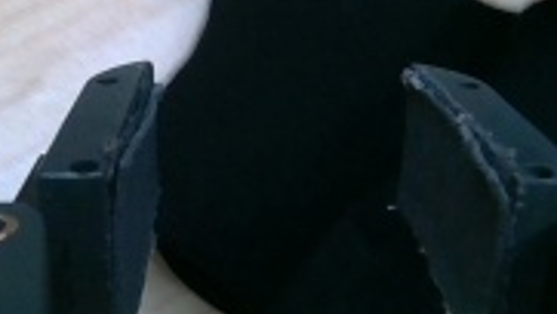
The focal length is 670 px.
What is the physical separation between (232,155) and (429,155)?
67 millimetres

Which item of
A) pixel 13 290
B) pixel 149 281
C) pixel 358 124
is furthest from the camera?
pixel 358 124

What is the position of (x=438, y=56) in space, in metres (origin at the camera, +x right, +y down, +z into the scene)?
(0.042, -0.027, 0.179)

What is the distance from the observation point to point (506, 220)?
7.5cm

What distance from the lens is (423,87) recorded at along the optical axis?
0.098 meters

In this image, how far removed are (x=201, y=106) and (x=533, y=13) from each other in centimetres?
8.8

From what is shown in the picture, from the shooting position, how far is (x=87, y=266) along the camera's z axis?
7.5 cm

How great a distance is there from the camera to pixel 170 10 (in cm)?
17.5

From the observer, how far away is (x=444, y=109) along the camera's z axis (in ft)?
0.300

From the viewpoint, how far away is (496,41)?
0.595 feet

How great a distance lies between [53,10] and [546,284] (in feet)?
0.449

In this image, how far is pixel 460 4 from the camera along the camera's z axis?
0.186m

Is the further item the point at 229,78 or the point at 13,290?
the point at 229,78

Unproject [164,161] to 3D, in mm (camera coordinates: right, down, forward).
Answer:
(-26, 1, 150)

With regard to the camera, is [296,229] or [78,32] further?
[78,32]

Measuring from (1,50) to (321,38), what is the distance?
3.22 inches

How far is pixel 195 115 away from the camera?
16.0 centimetres

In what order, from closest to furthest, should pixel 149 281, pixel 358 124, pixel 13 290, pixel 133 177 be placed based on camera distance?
1. pixel 13 290
2. pixel 133 177
3. pixel 149 281
4. pixel 358 124

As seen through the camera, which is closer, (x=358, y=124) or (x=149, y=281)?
(x=149, y=281)

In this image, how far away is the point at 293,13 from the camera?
0.571ft

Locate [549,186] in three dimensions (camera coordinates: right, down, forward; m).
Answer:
(0.028, 0.003, 0.074)

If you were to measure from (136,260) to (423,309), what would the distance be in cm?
6.3
